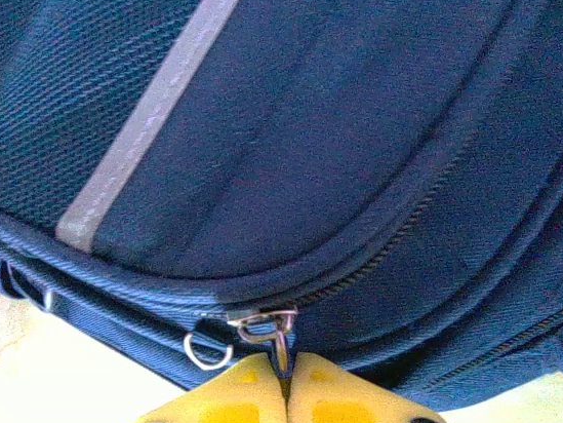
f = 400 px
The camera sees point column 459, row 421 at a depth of 6.5 inches.
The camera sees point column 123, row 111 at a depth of 3.6 inches.
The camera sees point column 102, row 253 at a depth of 3.5 inches.
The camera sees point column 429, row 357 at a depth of 4.5 inches.
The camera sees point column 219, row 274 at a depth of 3.3 inches.
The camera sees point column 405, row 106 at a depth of 3.5 inches.
